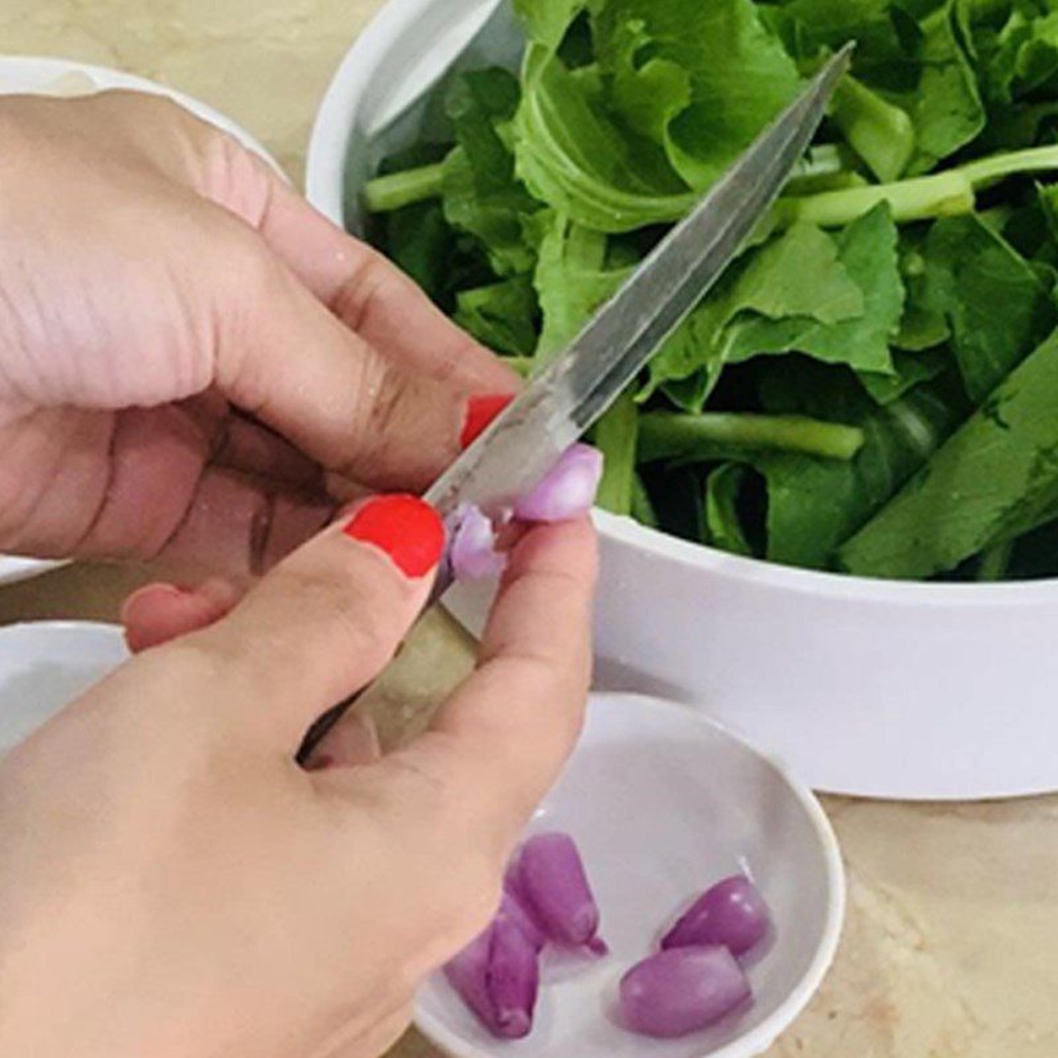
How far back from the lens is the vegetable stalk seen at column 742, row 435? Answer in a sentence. The vegetable stalk seen at column 742, row 435 sits 73.0 cm from the camera.
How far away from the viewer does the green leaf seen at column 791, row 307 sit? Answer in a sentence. As far as I can tell, the green leaf seen at column 791, row 307 is 70.1 cm from the camera.
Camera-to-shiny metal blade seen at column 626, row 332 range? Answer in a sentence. The depth at the shiny metal blade seen at column 626, row 332 is 65.7 cm.
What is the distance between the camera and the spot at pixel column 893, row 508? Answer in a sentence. From the lens, the spot at pixel column 893, row 508 is about 72.0 cm away.
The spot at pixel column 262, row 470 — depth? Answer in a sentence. The range from the camera to the spot at pixel column 262, row 470 is 74.8 cm.
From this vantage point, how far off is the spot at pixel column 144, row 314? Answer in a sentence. From the lens, the spot at pixel column 144, row 314 is about 65.2 cm away.
